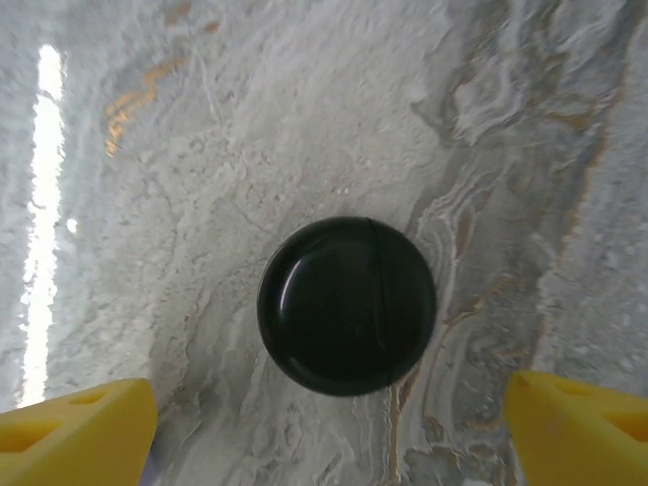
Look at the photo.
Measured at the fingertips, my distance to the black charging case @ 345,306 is 2.2 centimeters.
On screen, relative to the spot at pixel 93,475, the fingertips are higher.
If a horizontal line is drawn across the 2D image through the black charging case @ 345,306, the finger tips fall below it.
